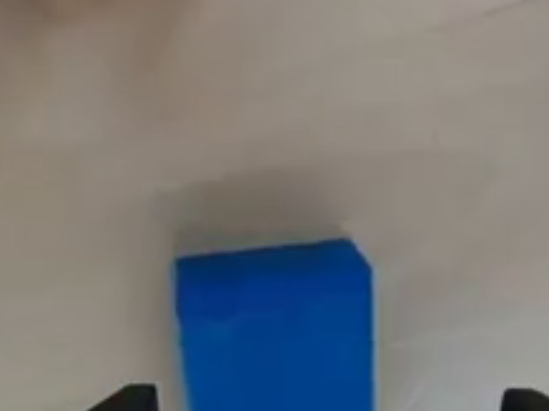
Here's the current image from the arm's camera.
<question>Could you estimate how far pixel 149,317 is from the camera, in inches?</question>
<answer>6</answer>
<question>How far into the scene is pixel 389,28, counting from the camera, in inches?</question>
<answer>6</answer>
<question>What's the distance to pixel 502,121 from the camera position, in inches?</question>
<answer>6</answer>
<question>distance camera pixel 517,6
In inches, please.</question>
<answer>6</answer>
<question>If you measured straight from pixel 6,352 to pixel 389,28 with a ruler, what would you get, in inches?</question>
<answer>4</answer>
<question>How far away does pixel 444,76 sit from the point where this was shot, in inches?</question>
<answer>6</answer>
